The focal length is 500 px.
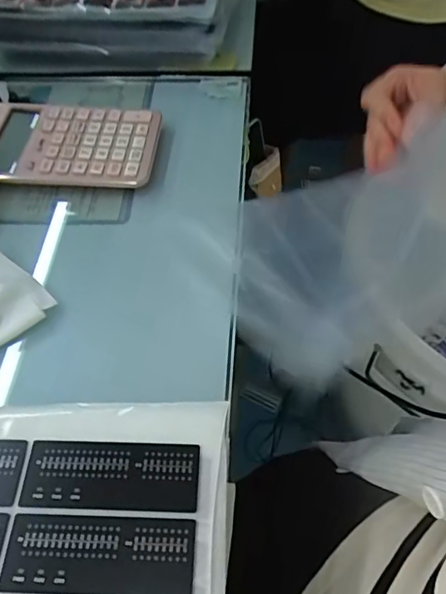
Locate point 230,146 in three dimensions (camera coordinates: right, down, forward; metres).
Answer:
(0.007, -0.143, 0.480)

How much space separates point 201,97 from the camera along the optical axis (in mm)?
542

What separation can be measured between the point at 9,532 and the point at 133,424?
82mm

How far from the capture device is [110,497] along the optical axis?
0.26 meters

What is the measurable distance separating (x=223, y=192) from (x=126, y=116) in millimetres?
135

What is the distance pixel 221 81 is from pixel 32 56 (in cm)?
22.3

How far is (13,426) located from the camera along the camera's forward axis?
283 mm

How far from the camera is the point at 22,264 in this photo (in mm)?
423

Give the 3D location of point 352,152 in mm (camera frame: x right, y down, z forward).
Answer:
(305, -340, 1195)

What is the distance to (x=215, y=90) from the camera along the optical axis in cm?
53.8

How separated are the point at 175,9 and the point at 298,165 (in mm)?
769

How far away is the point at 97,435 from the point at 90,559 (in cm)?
6.3

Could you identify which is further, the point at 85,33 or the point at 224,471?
the point at 85,33

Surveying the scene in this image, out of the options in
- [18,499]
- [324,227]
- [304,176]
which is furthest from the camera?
[304,176]

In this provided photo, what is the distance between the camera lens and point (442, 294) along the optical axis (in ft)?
1.84

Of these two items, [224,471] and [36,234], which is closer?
[224,471]

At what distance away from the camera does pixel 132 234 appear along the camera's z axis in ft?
1.37

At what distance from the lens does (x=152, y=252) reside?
40.9cm

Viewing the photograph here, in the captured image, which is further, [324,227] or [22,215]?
[324,227]

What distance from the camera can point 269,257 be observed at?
0.52 metres

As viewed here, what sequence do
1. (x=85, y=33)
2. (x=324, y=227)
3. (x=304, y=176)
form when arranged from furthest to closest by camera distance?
(x=304, y=176) > (x=85, y=33) > (x=324, y=227)

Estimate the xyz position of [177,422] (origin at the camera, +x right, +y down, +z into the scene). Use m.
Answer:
(-0.026, 0.072, 0.285)

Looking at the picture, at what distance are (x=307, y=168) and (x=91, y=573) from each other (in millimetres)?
1160
